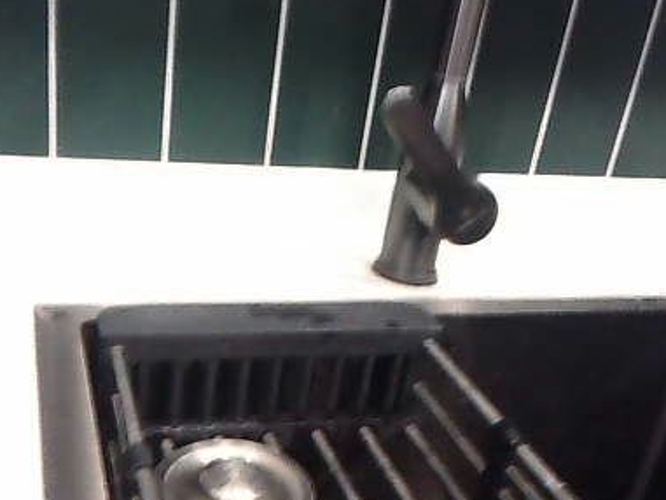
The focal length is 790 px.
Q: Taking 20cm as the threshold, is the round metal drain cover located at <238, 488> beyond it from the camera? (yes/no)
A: yes
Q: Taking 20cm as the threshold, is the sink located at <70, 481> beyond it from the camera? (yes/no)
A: yes
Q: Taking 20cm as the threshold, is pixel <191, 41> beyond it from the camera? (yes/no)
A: yes
